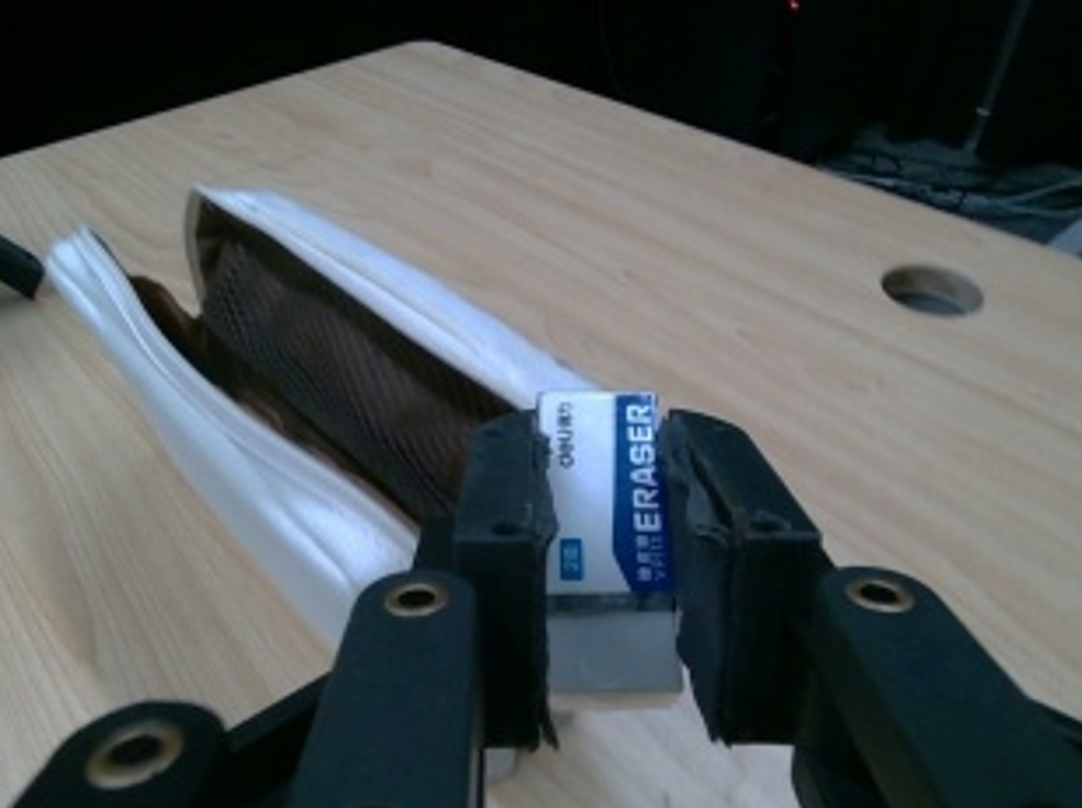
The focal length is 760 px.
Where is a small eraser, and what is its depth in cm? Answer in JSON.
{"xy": [611, 578], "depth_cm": 8.9}
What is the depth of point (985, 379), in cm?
33.7
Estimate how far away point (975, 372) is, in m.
0.34
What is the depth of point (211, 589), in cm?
26.2
